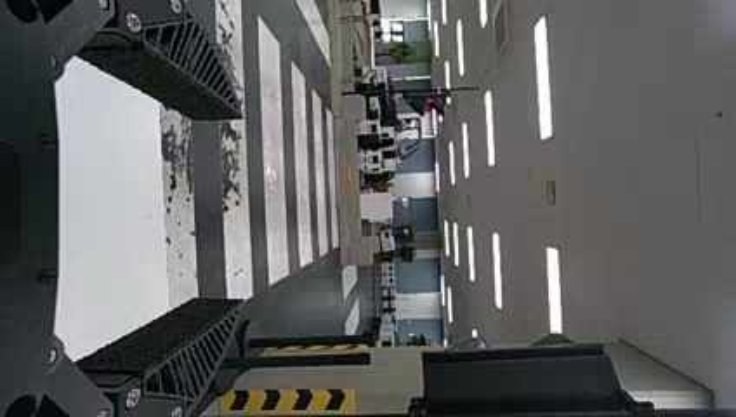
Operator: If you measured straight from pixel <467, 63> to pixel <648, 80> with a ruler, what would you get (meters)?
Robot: 5.832 meters
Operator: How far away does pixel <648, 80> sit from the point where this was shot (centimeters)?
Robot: 233.3 centimeters
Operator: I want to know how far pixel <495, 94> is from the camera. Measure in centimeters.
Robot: 594.8 centimeters
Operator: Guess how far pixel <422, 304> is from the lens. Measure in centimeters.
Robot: 1190.2 centimeters
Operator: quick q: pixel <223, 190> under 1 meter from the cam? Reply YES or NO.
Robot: NO
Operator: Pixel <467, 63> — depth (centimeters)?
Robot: 774.3 centimeters
